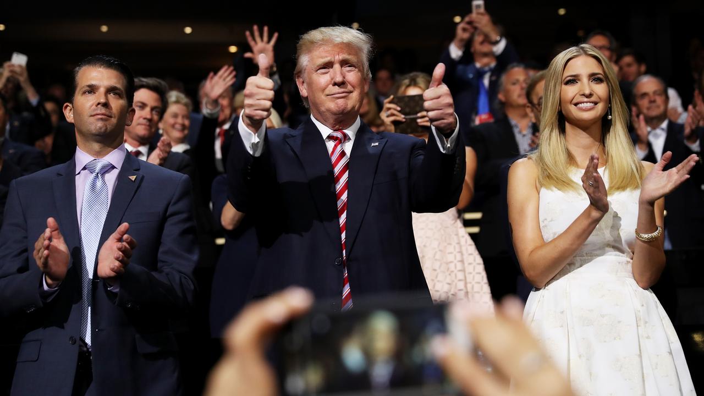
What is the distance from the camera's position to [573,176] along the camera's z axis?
118 inches

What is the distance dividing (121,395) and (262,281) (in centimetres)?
55

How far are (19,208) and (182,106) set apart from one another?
2681 mm

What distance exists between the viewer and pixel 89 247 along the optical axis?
2.64 metres

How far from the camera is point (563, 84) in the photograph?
123 inches

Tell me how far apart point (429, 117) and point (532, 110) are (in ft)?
7.34

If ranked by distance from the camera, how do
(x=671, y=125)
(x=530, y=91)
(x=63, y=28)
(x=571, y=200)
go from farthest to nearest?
1. (x=63, y=28)
2. (x=671, y=125)
3. (x=530, y=91)
4. (x=571, y=200)

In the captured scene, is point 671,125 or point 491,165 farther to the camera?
point 671,125

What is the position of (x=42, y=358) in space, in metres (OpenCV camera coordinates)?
(-0.96, 0.50, 2.53)

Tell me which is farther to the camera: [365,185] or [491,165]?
[491,165]

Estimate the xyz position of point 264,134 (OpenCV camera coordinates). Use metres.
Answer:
(-0.26, -0.19, 2.41)

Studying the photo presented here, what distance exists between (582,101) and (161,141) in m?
2.01

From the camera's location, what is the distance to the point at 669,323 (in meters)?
2.85

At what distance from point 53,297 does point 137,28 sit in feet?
27.9

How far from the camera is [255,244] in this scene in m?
3.83

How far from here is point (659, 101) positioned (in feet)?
18.6

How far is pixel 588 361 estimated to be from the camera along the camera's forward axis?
274cm

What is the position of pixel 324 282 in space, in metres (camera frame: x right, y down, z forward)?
(-0.08, 0.25, 2.45)

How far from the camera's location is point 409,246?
2.56 metres

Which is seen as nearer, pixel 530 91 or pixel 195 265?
pixel 195 265

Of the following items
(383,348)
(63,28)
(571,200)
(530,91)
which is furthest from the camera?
(63,28)

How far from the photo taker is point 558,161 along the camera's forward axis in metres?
3.02

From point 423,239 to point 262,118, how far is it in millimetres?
1699
